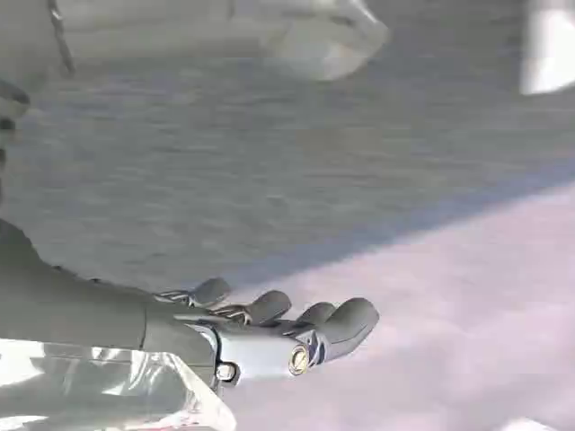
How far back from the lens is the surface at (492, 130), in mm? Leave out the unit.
1123
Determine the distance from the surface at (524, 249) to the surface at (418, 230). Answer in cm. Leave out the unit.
47.0
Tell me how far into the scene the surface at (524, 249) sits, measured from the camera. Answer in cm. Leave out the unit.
141.6
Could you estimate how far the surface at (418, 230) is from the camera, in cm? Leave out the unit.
123.2
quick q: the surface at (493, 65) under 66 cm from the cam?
no
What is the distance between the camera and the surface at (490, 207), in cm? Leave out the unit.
127.3
